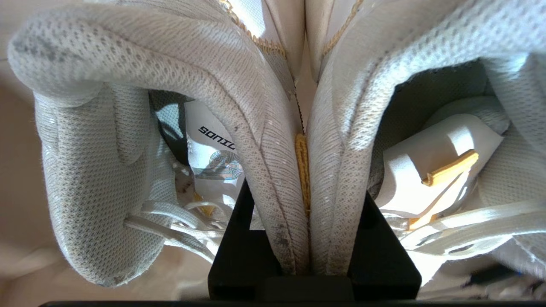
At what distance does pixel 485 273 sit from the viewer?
0.67 m
